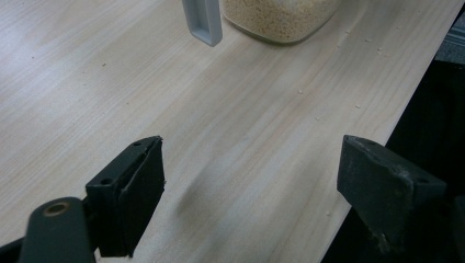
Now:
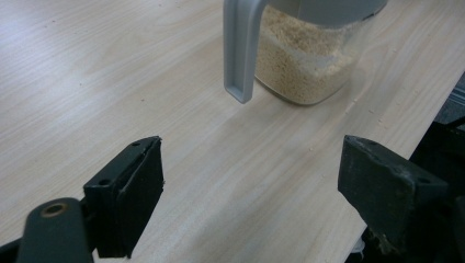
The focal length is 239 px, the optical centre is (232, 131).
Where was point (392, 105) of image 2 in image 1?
[392, 30]
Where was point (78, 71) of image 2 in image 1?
[29, 44]
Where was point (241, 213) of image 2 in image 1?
[224, 172]
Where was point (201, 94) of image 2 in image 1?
[169, 49]
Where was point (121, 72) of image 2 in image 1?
[78, 39]
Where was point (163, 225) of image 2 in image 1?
hidden
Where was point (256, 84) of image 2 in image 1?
[229, 28]
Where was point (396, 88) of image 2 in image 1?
[396, 10]
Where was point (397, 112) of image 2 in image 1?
[399, 37]
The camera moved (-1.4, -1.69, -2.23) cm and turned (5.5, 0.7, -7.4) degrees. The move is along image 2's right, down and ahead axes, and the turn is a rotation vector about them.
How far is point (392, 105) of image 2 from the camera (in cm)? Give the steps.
Same point in image 1: (392, 30)
Lens distortion: small
Corrected for the turn = (392, 30) rotated by (-5.5, -0.7, 7.4) degrees = (393, 77)
Parallax in y = 77 − 105 = -28 px
Pixels from centre = 77 − 131 = -54 px
Depth = (focal length × move down − pixels from centre × move ahead) ÷ parallax = (239 × (-1.69) − (-54) × (-2.23)) ÷ (-28) = (-403.91 − 120.42) ÷ (-28) = -524.33 ÷ (-28) = 18.7 cm
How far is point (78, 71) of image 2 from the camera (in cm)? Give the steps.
Same point in image 1: (29, 44)
Lens distortion: small
Corrected for the turn = (29, 44) rotated by (-5.5, -0.7, 7.4) degrees = (42, 44)
Parallax in x = 42 − 78 = -36 px
Pixels from centre = 42 − 232 = -190 px
Depth = (focal length × move right − pixels from centre × move ahead) ÷ parallax = (239 × (-1.4) − (-190) × (-2.23)) ÷ (-36) = (-334.6 − 423.7) ÷ (-36) = -758.3 ÷ (-36) = 21.1 cm
